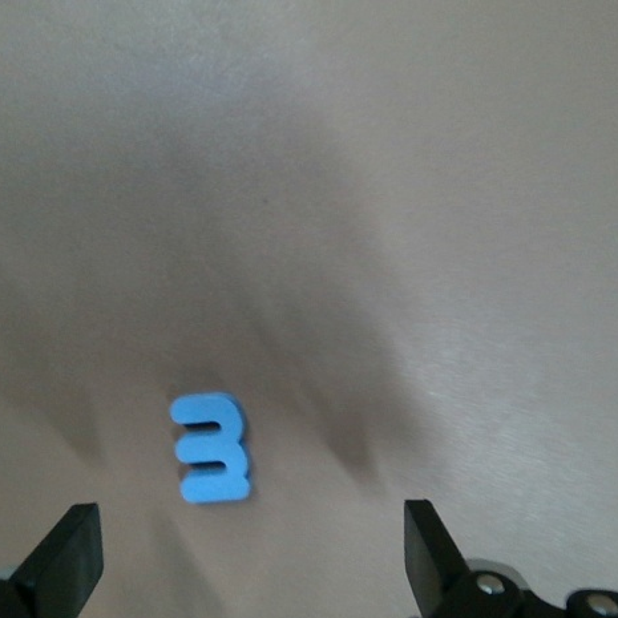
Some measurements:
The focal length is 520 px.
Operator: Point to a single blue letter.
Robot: <213, 447>
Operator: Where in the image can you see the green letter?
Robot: Green letter not found.
